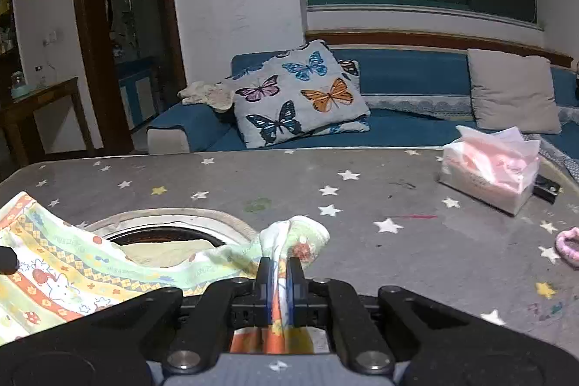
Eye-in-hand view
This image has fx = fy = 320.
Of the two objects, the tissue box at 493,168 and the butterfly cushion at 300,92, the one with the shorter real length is the tissue box.
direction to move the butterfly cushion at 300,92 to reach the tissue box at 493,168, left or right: right
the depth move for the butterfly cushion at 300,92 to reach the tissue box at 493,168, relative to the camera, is closer
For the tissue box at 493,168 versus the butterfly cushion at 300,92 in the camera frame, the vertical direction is down.
